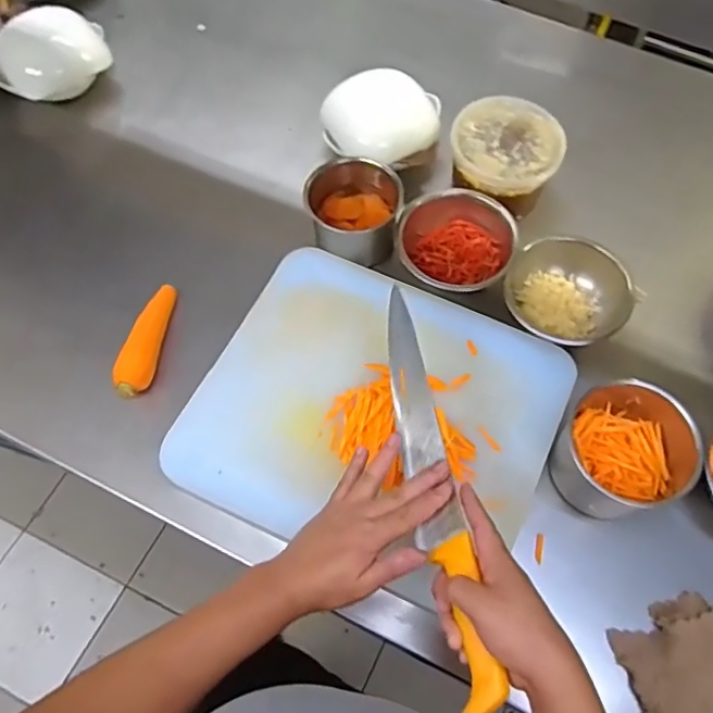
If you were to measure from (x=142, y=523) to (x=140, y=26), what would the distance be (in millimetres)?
1085

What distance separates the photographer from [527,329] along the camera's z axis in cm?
73.3

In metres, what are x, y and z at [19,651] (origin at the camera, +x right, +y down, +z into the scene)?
(-0.805, 0.707, 1.449)

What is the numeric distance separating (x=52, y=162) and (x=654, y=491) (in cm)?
96.2

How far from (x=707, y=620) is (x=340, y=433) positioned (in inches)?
16.81

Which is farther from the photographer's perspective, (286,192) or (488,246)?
(286,192)

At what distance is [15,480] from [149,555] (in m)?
0.420

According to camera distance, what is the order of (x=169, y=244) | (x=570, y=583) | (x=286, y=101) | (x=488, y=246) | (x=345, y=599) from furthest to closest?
(x=286, y=101)
(x=169, y=244)
(x=488, y=246)
(x=570, y=583)
(x=345, y=599)

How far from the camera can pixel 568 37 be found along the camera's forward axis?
3.584ft

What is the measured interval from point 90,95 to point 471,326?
0.719 metres

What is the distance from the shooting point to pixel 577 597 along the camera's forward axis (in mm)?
667

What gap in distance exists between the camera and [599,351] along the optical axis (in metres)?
0.723

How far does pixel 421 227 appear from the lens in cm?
82.3

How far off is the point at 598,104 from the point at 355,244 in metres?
0.609

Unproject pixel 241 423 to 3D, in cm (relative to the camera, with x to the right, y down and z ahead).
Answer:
(-13.0, 7.7, 70.0)

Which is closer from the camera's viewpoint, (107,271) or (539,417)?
(539,417)

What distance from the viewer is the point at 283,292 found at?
2.581ft

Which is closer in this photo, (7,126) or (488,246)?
(488,246)

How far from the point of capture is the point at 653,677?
22.57 inches

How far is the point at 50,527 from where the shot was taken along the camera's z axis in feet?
5.096

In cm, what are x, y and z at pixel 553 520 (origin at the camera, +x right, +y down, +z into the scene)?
(24.2, 20.0, 72.3)

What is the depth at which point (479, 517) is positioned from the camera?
1.671 ft

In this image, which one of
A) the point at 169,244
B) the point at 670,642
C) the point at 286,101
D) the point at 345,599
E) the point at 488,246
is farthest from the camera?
the point at 286,101
